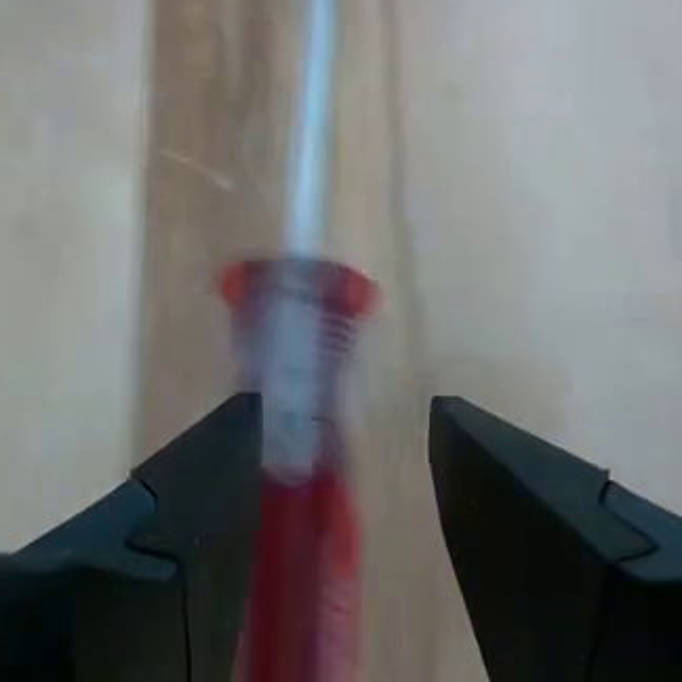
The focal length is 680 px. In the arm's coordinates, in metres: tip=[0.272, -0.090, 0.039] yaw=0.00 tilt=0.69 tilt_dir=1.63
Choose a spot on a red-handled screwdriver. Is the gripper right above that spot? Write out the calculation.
Red-handled screwdriver: pixel (297, 451)
Going straight down, the gripper lands at: (343, 457)
Error right in the picture ~ -0.010 m
Error up in the picture ~ 0.001 m
Picture right, in the arm's axes = (cos(yaw), sin(yaw)) = (cos(0.00), sin(0.00)) = (1.000, 0.000)
Picture up, in the arm's axes = (-sin(yaw), cos(yaw)) = (0.000, 1.000)
Move = error right * picture right + error up * picture up = -0.010 * (1.000, 0.000) + 0.001 * (0.000, 1.000) = (-0.010, 0.001) m
Target = tip + move = (0.272, -0.090) + (-0.010, 0.001) = (0.262, -0.089) m
Distance to move = sqrt((-0.010)**2 + 0.001**2) = 0.010 m
Lined up (within 0.02 m)? 0.010 < 0.02, so yes
